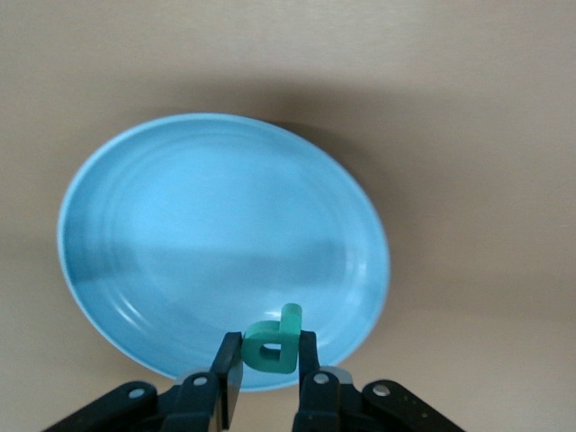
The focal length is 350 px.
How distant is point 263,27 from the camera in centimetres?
17.4

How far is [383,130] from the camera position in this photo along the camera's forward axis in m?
0.194

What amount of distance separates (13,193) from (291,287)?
0.615 ft

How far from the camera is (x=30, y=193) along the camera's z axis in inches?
8.59

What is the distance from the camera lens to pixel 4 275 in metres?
0.247

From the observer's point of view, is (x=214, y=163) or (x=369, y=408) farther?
(x=214, y=163)

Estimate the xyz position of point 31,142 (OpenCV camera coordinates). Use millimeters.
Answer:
(-153, -46, 204)

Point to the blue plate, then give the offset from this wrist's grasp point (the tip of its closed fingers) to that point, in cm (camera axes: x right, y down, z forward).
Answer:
(180, 244), offset (-6.1, -4.7, 6.0)

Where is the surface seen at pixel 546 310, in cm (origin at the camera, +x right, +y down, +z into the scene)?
(18.1, 6.4, 24.5)

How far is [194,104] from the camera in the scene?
7.54 inches

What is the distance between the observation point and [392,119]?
191mm

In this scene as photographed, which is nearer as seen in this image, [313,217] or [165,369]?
[313,217]

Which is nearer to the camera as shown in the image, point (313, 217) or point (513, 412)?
point (313, 217)

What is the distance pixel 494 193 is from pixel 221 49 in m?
0.176

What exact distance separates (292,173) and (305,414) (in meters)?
0.132

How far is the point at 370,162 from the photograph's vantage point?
202mm

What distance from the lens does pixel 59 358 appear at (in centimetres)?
28.3

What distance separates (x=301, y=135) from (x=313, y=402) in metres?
0.139
